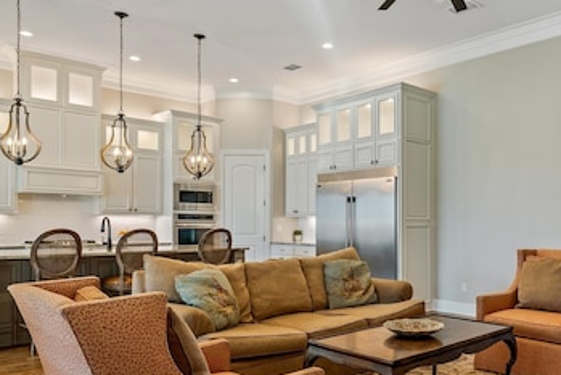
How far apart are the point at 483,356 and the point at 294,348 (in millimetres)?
1491

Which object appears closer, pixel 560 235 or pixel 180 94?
pixel 560 235

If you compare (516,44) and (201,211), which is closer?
(516,44)

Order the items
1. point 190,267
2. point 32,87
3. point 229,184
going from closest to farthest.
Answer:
point 190,267
point 32,87
point 229,184

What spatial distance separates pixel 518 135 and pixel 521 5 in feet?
4.44

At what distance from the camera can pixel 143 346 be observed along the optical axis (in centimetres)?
153

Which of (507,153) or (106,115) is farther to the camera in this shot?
(106,115)

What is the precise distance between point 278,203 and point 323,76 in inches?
82.3

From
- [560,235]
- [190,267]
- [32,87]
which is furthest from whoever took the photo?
[32,87]

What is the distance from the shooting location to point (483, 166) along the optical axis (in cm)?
579

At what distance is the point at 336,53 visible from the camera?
6663 millimetres

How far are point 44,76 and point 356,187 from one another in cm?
415

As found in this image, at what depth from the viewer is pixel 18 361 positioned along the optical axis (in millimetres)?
4537

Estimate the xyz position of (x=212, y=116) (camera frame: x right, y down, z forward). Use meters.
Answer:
(-1.03, -1.11, 8.69)

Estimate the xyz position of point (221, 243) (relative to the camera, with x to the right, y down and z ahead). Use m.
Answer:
(-0.61, 0.61, 5.64)

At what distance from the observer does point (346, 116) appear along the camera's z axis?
6.84 metres

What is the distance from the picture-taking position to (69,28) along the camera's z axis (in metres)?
6.26

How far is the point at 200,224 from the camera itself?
324 inches

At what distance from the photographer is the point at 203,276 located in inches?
134

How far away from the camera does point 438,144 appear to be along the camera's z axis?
6.32 m

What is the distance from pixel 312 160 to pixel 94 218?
3.23m

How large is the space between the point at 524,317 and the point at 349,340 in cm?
153

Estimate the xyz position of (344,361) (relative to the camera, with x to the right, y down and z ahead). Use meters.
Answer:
(0.33, 0.90, 2.58)
